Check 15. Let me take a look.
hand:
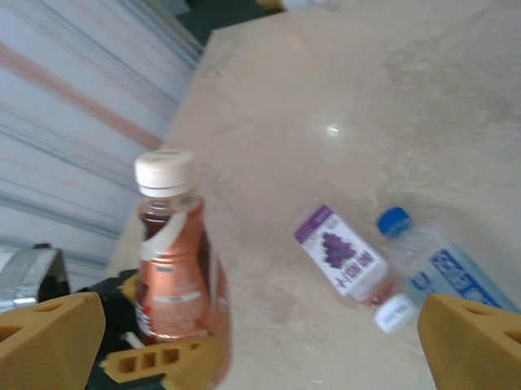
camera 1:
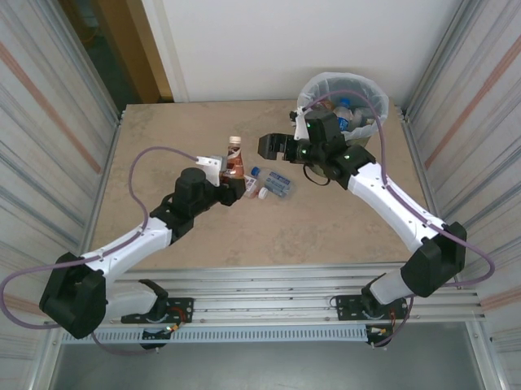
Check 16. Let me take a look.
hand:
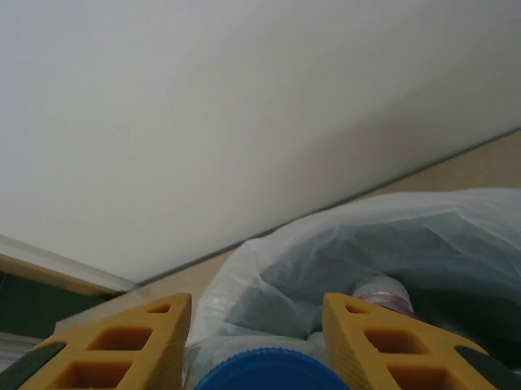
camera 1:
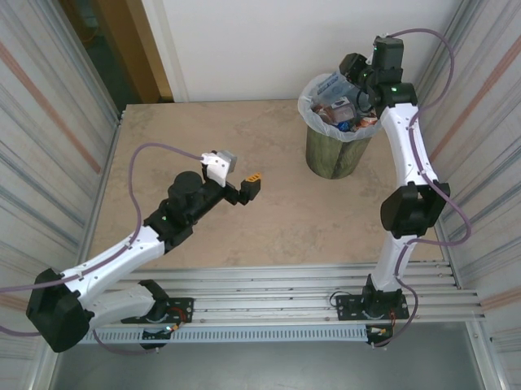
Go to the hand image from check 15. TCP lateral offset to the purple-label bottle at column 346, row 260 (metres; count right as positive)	+0.088
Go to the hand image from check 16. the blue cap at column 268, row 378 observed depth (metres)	0.062
